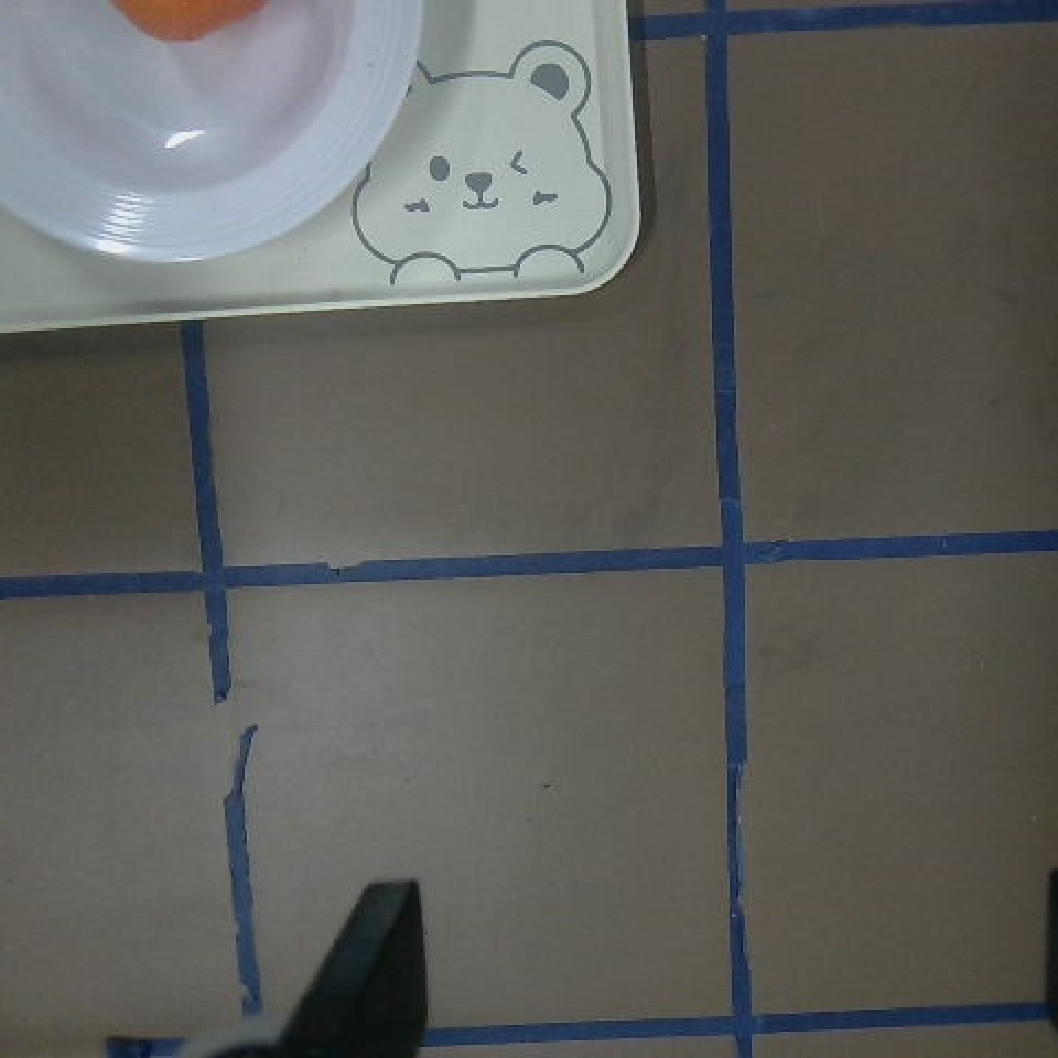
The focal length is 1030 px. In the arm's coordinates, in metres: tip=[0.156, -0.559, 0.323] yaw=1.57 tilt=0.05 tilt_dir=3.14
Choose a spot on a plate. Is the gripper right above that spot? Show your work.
Plate: pixel (206, 131)
Spot straight below the gripper: (680, 610)
Gap right in the image ≈ -0.206 m
Gap up in the image ≈ 0.222 m
Image right, in the arm's axes = (cos(yaw), sin(yaw)) = (cos(1.57), sin(1.57)) = (0.001, 1.000)
Image up, in the arm's axes = (-sin(yaw), cos(yaw)) = (-1.000, 0.001)
Move = gap right × image right + gap up × image up = -0.206 × (0.001, 1.000) + 0.222 × (-1.000, 0.001) = (-0.222, -0.206) m
Goal = tip + move = (0.156, -0.559) + (-0.222, -0.206) = (-0.066, -0.765) m
Distance to move = √((-0.222)² + (-0.206)²) = 0.303 m
Lined up (within 0.02 m)? 0.303 ≥ 0.02, so no
